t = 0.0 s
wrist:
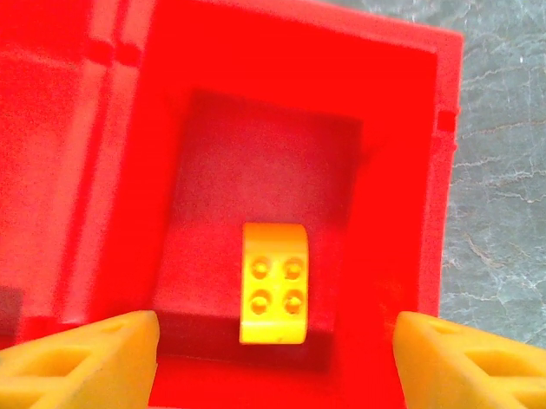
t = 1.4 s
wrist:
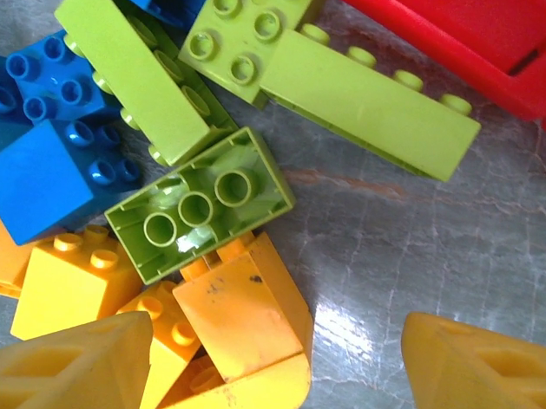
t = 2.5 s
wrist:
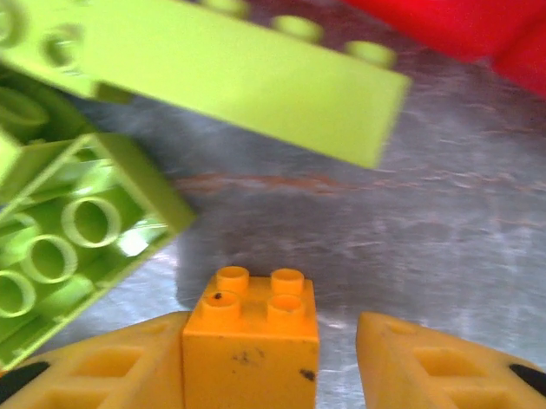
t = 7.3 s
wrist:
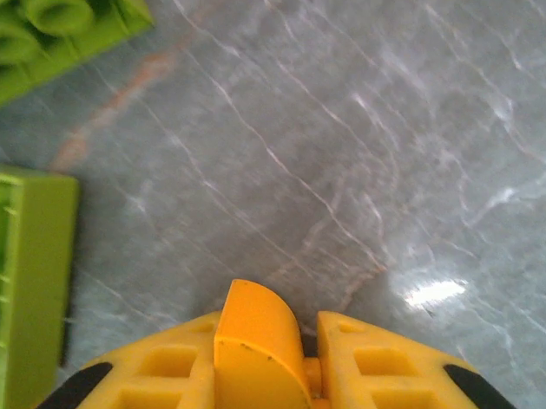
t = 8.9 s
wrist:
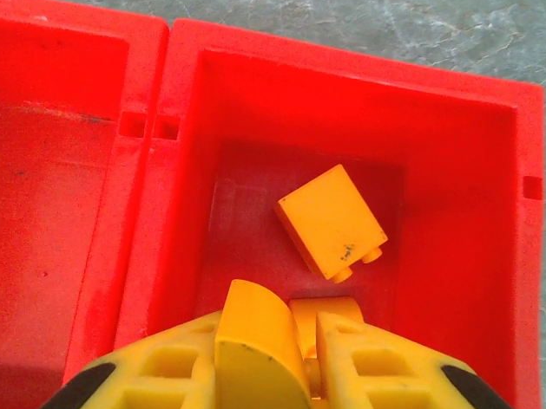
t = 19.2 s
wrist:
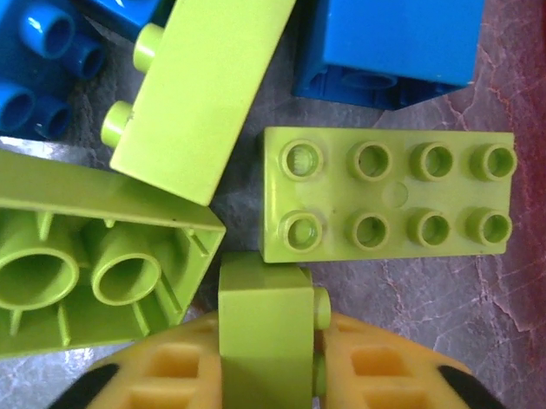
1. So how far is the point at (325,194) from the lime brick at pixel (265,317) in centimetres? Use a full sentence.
A straight line from the point at (325,194) to the lime brick at pixel (265,317) would be 3.0 cm long.
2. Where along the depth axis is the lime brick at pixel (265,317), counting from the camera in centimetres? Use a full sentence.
The camera sees the lime brick at pixel (265,317) at a depth of 6.8 cm.
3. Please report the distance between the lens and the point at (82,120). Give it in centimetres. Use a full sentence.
Along the camera's viewing axis, the point at (82,120) is 8.8 cm out.
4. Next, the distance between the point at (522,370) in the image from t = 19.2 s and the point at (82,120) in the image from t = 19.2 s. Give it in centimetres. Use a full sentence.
Between the point at (522,370) in the image from t = 19.2 s and the point at (82,120) in the image from t = 19.2 s, the distance is 15.9 cm.
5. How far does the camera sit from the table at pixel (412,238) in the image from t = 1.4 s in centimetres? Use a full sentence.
The table at pixel (412,238) in the image from t = 1.4 s sits 13.3 cm from the camera.
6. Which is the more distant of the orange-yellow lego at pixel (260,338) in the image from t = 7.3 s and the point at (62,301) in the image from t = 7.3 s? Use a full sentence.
From the camera's viewpoint, the farther of the orange-yellow lego at pixel (260,338) in the image from t = 7.3 s and the point at (62,301) in the image from t = 7.3 s is the point at (62,301) in the image from t = 7.3 s.
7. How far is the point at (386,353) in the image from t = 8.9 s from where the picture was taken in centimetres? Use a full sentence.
The point at (386,353) in the image from t = 8.9 s has a depth from the camera of 7.0 cm.
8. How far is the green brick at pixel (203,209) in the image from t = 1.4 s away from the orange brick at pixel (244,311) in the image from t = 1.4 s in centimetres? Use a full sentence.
Going straight from the green brick at pixel (203,209) in the image from t = 1.4 s to the orange brick at pixel (244,311) in the image from t = 1.4 s covers 4.0 cm.
